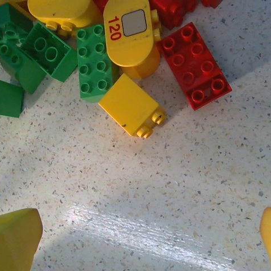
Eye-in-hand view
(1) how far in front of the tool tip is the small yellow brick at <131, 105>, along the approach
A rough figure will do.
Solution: About 4in.
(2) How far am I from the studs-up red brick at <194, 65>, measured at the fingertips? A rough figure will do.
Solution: Around 5in, I'd say.
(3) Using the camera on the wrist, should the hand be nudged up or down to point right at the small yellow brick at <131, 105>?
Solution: I'd say up.
